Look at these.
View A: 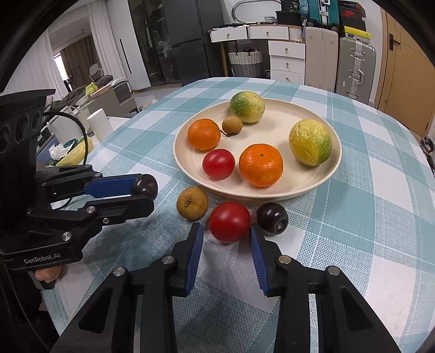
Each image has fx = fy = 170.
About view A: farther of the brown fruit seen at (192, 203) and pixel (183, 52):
pixel (183, 52)
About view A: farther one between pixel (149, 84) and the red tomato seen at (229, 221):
pixel (149, 84)
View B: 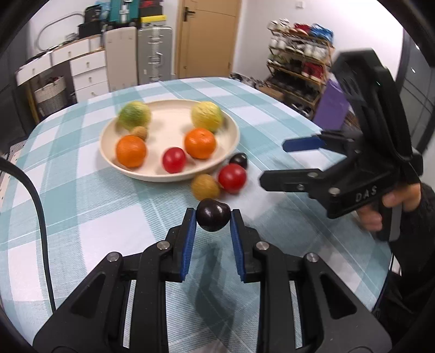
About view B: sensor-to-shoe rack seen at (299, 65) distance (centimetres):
153.9
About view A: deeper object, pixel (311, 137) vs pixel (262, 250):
pixel (311, 137)
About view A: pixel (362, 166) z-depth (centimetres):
17.5
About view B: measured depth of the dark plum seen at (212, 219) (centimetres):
10.5
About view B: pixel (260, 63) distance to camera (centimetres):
219.8
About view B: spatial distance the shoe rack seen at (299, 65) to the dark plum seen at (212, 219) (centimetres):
220.7
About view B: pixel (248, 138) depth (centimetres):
32.5
